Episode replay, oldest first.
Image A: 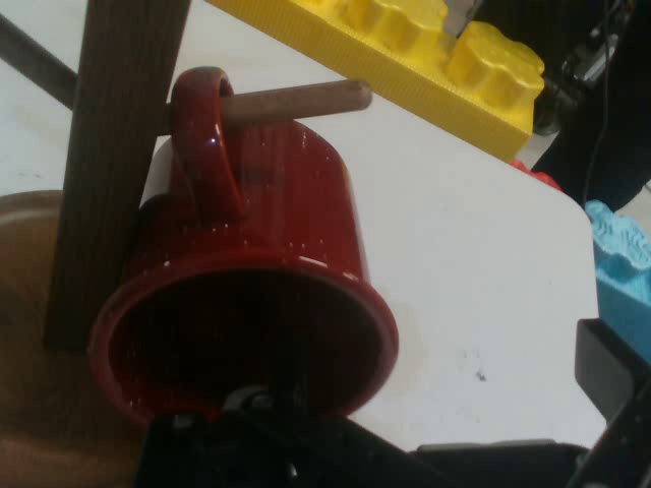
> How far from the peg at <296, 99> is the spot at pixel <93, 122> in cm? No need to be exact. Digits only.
6
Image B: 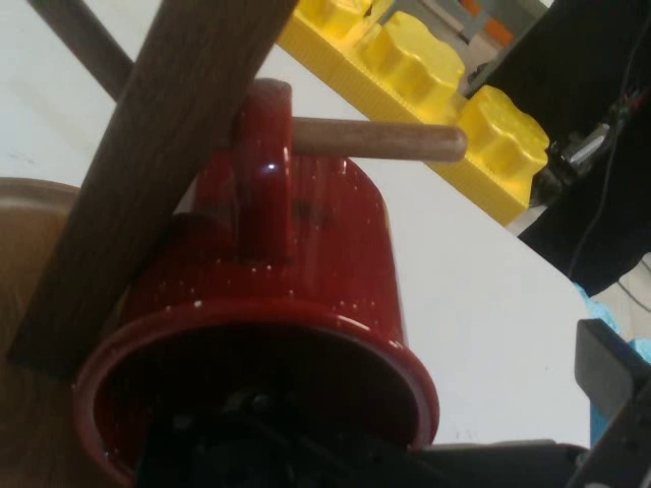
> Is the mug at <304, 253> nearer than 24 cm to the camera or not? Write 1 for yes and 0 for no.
1
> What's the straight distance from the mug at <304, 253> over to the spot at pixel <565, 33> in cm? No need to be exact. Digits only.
84
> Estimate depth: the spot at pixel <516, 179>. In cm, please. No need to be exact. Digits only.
78
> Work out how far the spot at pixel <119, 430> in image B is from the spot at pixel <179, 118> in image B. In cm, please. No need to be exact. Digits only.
10
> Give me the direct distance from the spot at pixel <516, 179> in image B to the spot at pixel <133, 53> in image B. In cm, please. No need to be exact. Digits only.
54
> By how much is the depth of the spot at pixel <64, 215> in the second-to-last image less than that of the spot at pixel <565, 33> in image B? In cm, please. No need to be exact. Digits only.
68
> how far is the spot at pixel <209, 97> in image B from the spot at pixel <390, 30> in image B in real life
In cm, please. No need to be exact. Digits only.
66
